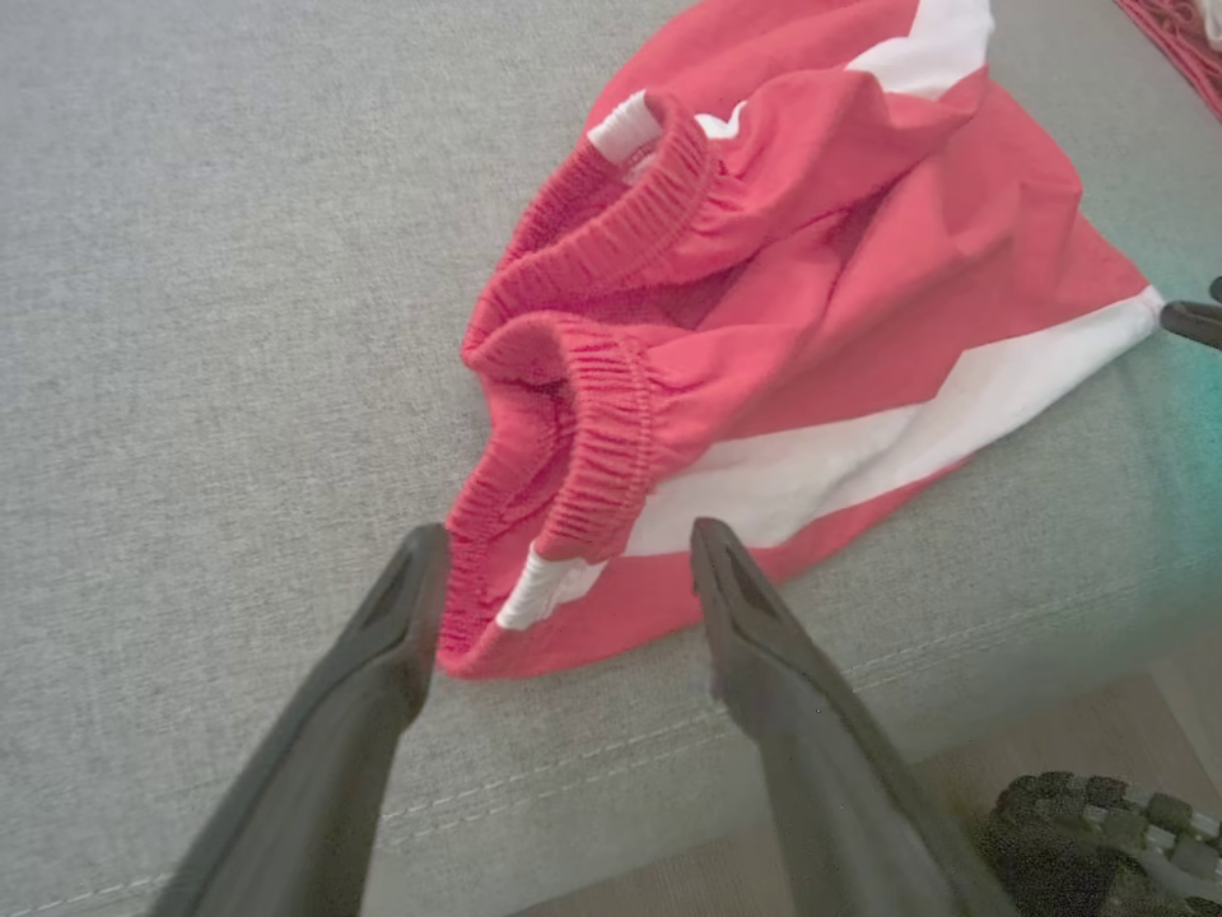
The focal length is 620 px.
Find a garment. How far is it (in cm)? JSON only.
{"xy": [807, 288], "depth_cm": 15.7}
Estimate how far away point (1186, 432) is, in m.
0.235
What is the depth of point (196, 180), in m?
0.195
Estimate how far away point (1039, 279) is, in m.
0.218
